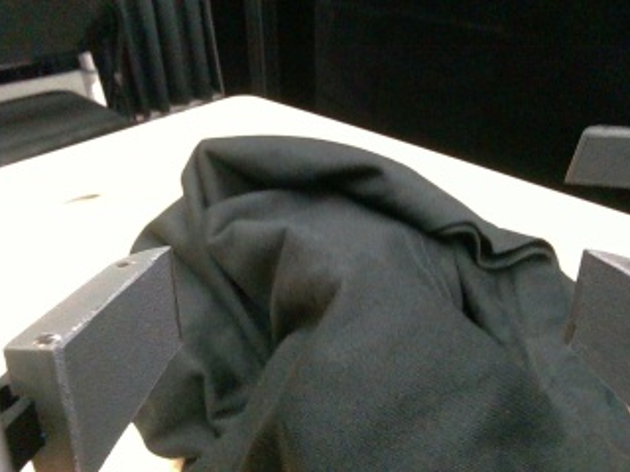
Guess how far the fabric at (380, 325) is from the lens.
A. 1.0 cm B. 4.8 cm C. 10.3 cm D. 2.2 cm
C
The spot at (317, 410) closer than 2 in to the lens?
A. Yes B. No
B
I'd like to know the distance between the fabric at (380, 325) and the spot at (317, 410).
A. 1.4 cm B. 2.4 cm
B
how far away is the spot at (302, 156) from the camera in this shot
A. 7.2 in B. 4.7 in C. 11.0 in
A
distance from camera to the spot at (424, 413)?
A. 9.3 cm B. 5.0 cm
A
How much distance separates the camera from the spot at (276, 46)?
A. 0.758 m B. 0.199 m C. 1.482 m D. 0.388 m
C
